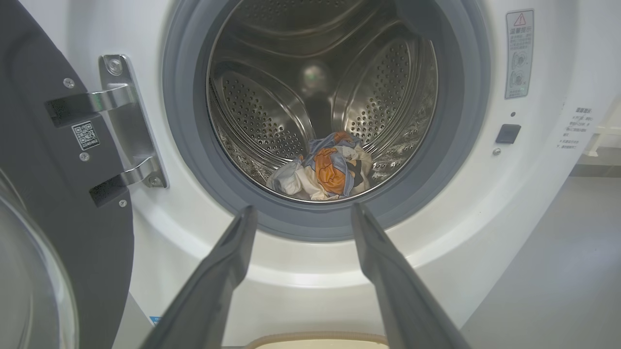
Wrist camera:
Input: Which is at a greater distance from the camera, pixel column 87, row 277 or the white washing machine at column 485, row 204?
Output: white washing machine at column 485, row 204
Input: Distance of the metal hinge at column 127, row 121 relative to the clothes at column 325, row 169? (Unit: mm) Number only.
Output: 290
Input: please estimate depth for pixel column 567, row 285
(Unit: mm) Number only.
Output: 589
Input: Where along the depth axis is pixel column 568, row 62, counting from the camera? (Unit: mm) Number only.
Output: 201
